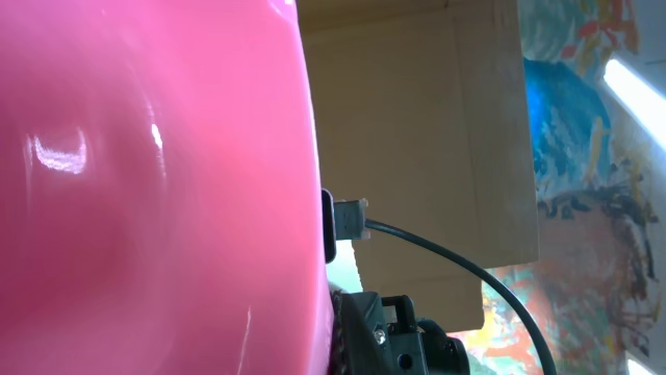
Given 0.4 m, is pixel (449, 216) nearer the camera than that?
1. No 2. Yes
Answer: 1. No
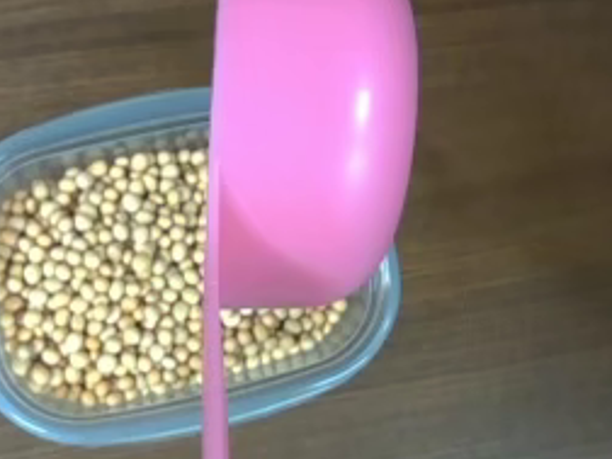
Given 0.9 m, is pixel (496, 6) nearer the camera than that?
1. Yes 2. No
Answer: 1. Yes
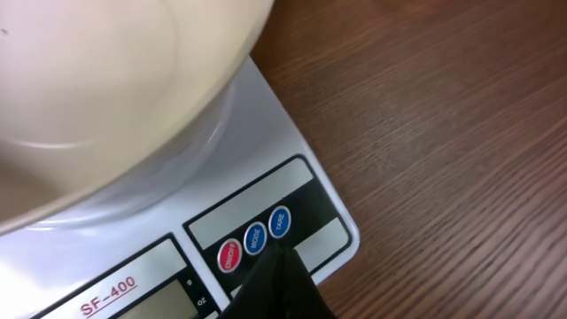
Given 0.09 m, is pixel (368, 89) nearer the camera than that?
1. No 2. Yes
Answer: 1. No
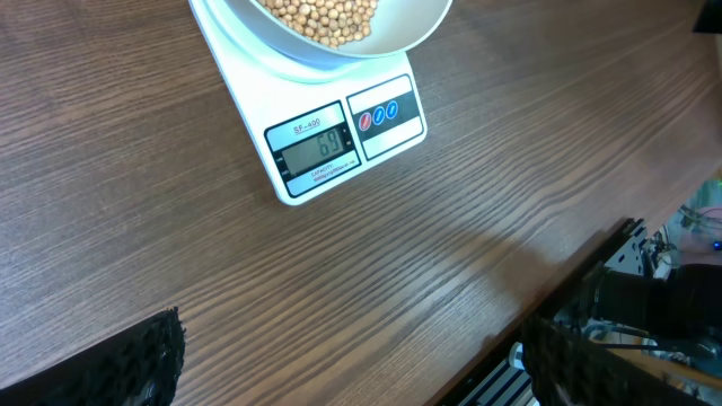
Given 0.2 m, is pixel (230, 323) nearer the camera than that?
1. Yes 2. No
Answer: 2. No
